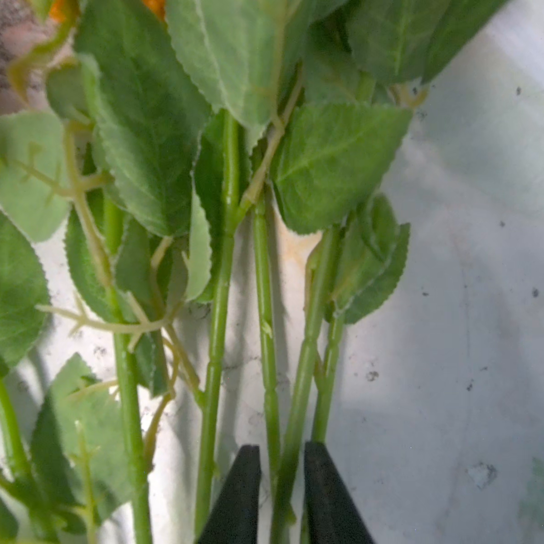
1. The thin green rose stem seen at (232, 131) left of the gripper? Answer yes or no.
Yes
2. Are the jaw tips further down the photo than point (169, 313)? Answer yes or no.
Yes
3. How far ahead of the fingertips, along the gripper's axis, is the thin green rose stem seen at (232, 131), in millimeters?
33 millimeters
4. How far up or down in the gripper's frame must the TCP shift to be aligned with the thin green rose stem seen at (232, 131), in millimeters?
Up 85 millimeters
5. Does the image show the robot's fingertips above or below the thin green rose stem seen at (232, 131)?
Below
